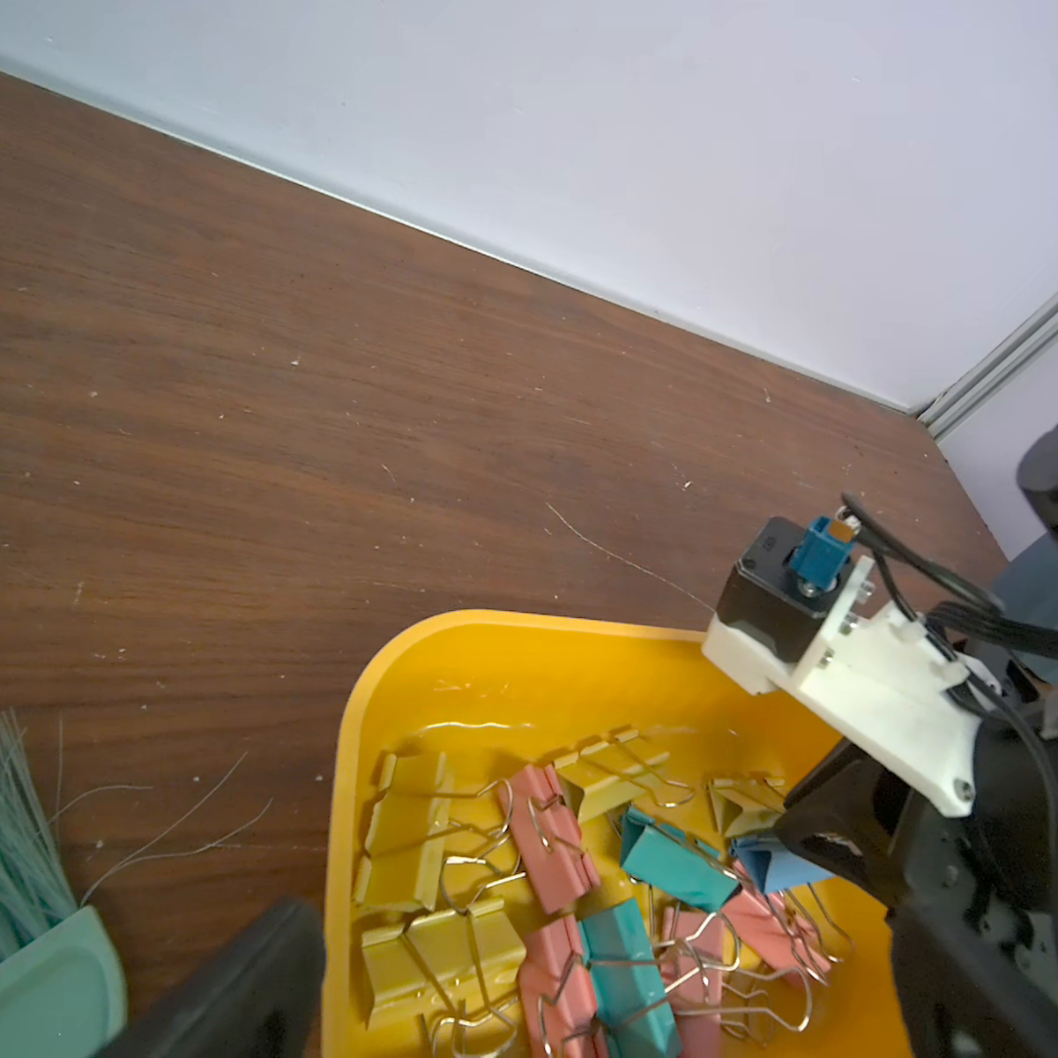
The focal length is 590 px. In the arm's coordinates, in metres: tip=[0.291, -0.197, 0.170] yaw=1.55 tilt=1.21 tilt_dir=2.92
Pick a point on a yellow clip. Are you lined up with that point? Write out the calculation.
Yellow clip: at (400, 865)
Spot straight below the gripper: (393, 1003)
Gap right in the image ≈ -0.005 m
Gap up in the image ≈ 0.038 m
Image right, in the arm's axes = (cos(yaw), sin(yaw)) = (cos(1.55), sin(1.55)) = (0.021, 1.000)
Image up, in the arm's axes = (-sin(yaw), cos(yaw)) = (-1.000, 0.021)
Move = gap right × image right + gap up × image up = -0.005 × (0.021, 1.000) + 0.038 × (-1.000, 0.021) = (-0.038, -0.004) m
Goal = tip + move = (0.291, -0.197) + (-0.038, -0.004) = (0.253, -0.201) m
Length of the move = √((-0.038)² + (-0.004)²) = 0.038 m
Lined up (within 0.02 m)? 0.038 ≥ 0.02, so no
